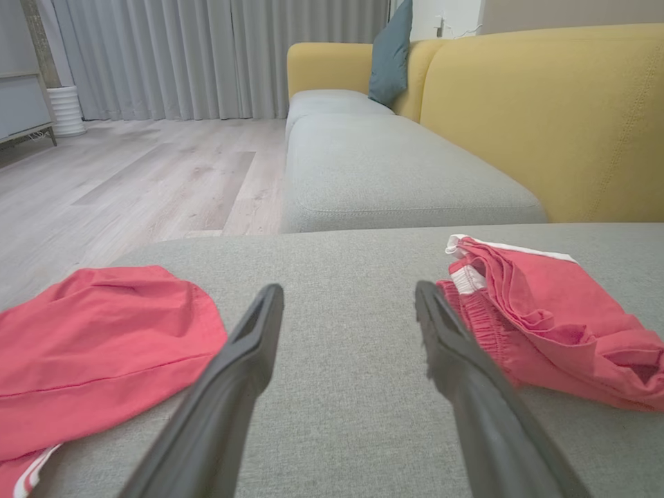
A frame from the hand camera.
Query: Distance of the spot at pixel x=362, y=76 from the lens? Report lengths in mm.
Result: Roughly 2639 mm from the viewpoint.
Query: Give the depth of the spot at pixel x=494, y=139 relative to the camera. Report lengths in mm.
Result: I'd say 966 mm.
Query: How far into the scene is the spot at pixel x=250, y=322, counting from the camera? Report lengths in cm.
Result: 9.0 cm or so.
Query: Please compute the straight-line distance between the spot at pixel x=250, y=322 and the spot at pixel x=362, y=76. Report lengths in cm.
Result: I get 289.6 cm.
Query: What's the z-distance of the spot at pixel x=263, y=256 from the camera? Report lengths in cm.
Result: 42.8 cm from the camera.
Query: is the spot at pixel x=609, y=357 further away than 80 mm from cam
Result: Yes.
